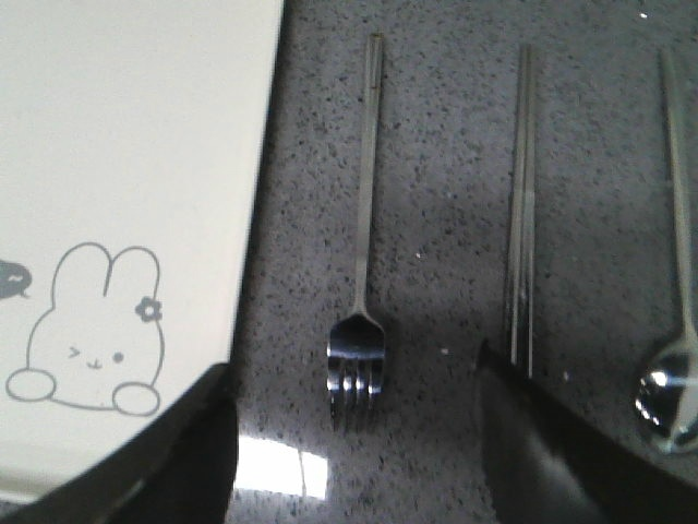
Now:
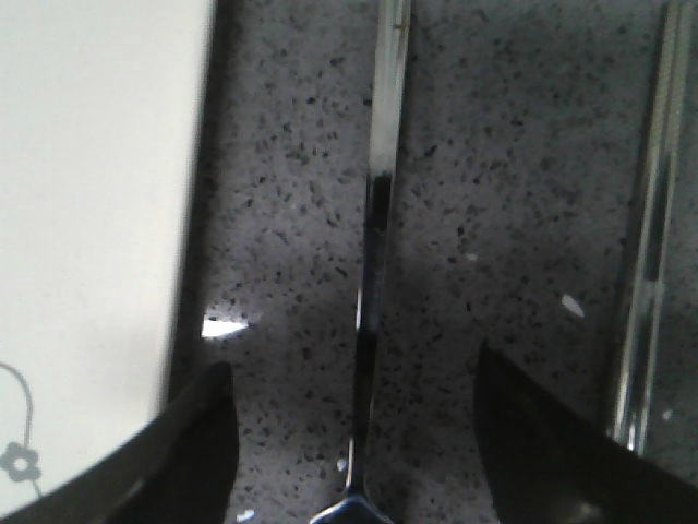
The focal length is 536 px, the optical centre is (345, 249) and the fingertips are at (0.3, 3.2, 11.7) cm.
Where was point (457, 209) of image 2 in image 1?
[413, 157]
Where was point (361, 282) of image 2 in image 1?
[359, 198]
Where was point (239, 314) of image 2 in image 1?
[286, 220]
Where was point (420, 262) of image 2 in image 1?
[393, 187]
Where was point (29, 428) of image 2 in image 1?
[157, 288]
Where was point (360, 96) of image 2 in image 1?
[356, 97]
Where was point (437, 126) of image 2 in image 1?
[400, 111]
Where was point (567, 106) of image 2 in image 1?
[472, 100]
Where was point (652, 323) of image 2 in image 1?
[528, 209]
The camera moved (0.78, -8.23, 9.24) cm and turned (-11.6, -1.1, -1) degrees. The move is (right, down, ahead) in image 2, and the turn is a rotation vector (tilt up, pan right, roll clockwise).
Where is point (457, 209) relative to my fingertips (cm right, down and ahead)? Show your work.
Match in image 1: (413, 157)
Lens distortion: small
Corrected for the turn = (413, 157) rotated by (11.6, 1.1, 1) degrees = (430, 41)
Shift in y = 41 − 209 = -168 px
Pixels from centre = 41 − 249 = -208 px
Depth = (focal length × move down − pixels from centre × move ahead) / shift = (536 × (-8.23) − (-208) × 9.24) / (-168) = (-4411.28 − (-1921.92)) / (-168) = -2489.36 / (-168) = 14.8 cm
Right of the camera = (x − centre x) × depth / focal length = (457 − 345) × 14.8 / 536 = 3.1 cm
Down from the camera = (y − centre y) × depth / focal length = (209 − 249) × 14.8 / 536 = -1.1 cm
From the fingertips = (right, down, depth) − fingertips = (3.1, -1.1, 14.8) − (0.3, 3.2, 11.7) = (2.8, -4.3, 3.1) cm
If I closed now, would that point be between the fingertips? no
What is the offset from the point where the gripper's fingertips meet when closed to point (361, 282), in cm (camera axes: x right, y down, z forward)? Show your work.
Match in image 1: (359, 198)
Lens distortion: small
Corrected for the turn = (359, 198) rotated by (11.6, 1.1, 1) degrees = (372, 85)
Shift in y = 85 − 282 = -197 px
Pixels from centre = 85 − 249 = -164 px
Depth = (focal length × move down − pixels from centre × move ahead) / shift = (536 × (-8.23) − (-164) × 9.24) / (-197) = (-4411.28 − (-1515.36)) / (-197) = -2895.92 / (-197) = 14.7 cm
Right of the camera = (x − centre x) × depth / focal length = (361 − 345) × 14.7 / 536 = 0.4 cm
Down from the camera = (y − centre y) × depth / focal length = (282 − 249) × 14.7 / 536 = 0.9 cm
From the fingertips = (right, down, depth) − fingertips = (0.4, 0.9, 14.7) − (0.3, 3.2, 11.7) = (0.1, -2.3, 3.0) cm
If I closed now, would that point be between the fingertips? no
